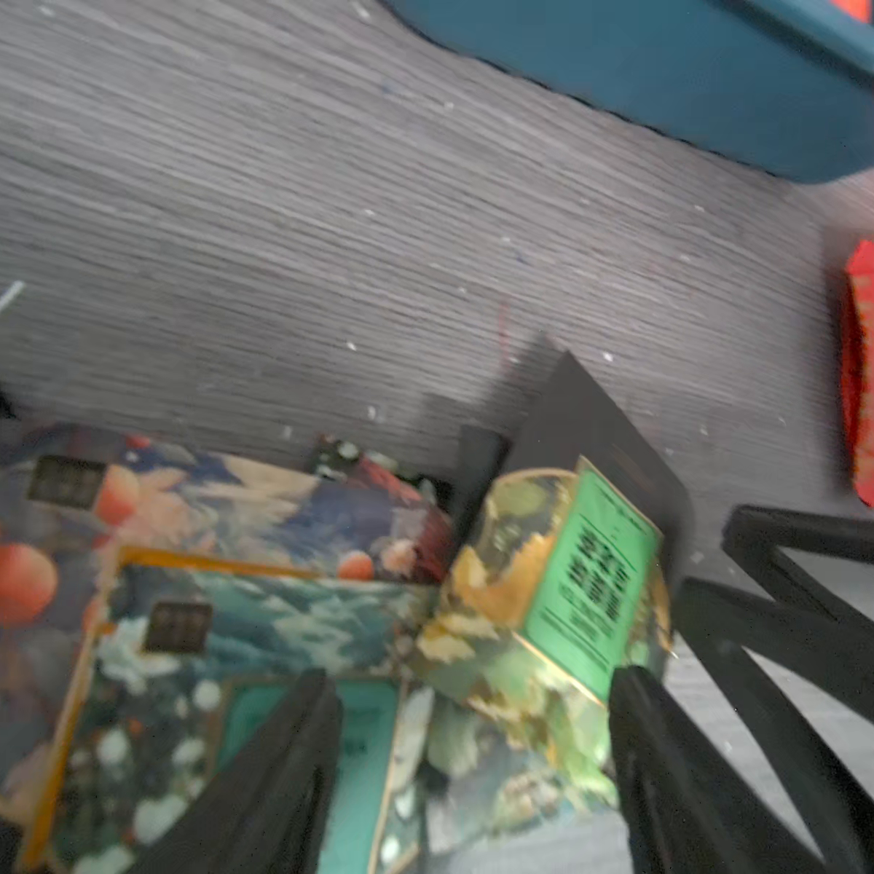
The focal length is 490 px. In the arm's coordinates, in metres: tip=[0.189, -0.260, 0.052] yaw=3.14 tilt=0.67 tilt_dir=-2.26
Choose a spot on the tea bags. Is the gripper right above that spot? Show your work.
Tea bags: pixel (238, 605)
Going straight down, the gripper lands at: (442, 680)
Gap right in the picture: about -0.040 m
Gap up in the picture: about 0.019 m
Picture right, in the arm's axes = (cos(yaw), sin(yaw)) = (cos(3.14), sin(3.14)) = (-1.000, 0.002)
Picture up, in the arm's axes = (-sin(yaw), cos(yaw)) = (-0.002, -1.000)
Move = gap right * picture right + gap up * picture up = -0.040 * (-1.000, 0.002) + 0.019 * (-0.002, -1.000) = (0.040, -0.019) m
New position = tip + move = (0.189, -0.260) + (0.040, -0.019) = (0.229, -0.279) m
Distance to move = sqrt(0.040^2 + (-0.019)^2) = 0.044 m
Lined up (within 0.02 m)? 0.044 >= 0.02, so no
